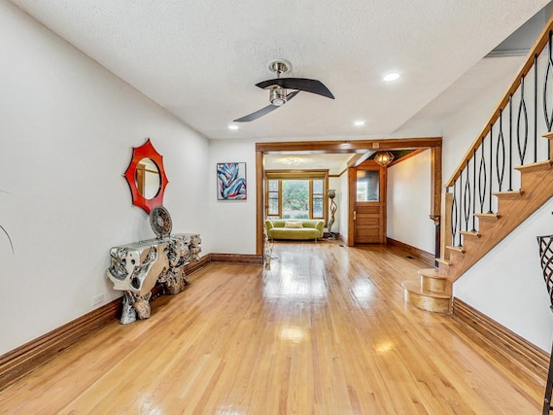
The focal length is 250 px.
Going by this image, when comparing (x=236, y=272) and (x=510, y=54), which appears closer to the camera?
(x=510, y=54)

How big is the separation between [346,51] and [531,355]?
2653mm

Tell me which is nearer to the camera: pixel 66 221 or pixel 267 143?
pixel 66 221

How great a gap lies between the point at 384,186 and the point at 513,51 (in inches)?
188

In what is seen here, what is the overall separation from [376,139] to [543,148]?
2.49 metres

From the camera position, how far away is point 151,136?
3.19m

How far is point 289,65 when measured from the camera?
229 centimetres

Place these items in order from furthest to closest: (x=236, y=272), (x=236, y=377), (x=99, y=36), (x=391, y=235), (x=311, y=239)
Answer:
(x=311, y=239) > (x=391, y=235) > (x=236, y=272) > (x=99, y=36) > (x=236, y=377)

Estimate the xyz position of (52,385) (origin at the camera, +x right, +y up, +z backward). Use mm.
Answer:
(-1442, -1151, -1658)

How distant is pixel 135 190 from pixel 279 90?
6.35 feet

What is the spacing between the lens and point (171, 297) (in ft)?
10.4

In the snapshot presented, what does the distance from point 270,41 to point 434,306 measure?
3.03 m

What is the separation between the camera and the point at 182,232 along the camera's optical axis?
3.96 meters

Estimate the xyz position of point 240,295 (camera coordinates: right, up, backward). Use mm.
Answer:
(-454, -1134, -3216)

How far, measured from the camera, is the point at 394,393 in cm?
152

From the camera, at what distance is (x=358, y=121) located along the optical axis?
12.8 feet

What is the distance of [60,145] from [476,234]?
3655 mm

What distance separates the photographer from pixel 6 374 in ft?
5.46

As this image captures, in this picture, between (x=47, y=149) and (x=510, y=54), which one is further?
(x=510, y=54)

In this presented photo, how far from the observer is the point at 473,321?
2257 mm

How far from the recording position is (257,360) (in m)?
1.88

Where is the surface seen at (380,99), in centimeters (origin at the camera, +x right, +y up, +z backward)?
(129, 133, -306)

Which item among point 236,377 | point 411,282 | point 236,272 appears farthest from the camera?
point 236,272
